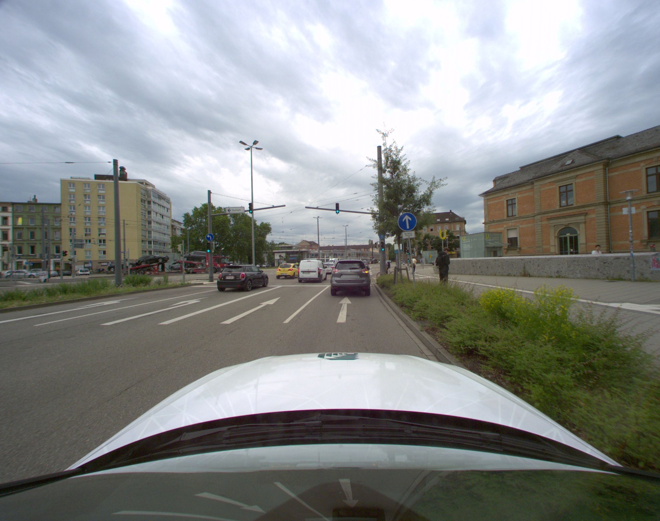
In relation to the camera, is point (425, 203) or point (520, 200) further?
point (520, 200)

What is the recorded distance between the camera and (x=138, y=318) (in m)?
6.78

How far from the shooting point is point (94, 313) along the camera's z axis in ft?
24.6

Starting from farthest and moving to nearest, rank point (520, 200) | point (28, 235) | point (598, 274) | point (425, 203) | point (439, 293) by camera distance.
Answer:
point (28, 235) > point (520, 200) > point (598, 274) > point (425, 203) > point (439, 293)

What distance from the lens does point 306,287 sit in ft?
49.2

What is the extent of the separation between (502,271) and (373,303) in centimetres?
1399

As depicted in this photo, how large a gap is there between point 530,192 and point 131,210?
82286 mm

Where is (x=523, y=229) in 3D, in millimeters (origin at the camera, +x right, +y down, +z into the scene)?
(24945, -3855, 32571)

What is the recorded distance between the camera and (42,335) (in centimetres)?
525

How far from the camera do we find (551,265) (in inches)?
587

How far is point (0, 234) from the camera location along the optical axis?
56.5m

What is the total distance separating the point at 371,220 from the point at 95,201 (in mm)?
78016

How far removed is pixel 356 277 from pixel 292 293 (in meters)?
3.58

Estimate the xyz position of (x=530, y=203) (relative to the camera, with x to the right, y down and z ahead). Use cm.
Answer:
(2525, -709, 3178)

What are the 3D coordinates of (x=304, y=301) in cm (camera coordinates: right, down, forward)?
(-120, 163, 974)

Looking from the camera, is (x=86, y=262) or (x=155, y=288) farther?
(x=86, y=262)

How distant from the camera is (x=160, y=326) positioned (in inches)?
235

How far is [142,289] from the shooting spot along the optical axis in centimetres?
1292

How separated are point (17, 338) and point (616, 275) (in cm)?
2165

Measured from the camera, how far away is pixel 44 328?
5744mm

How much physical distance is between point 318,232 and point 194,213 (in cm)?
3637

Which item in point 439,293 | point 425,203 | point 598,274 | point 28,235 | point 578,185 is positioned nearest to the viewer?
point 439,293

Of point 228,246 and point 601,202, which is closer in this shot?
point 601,202
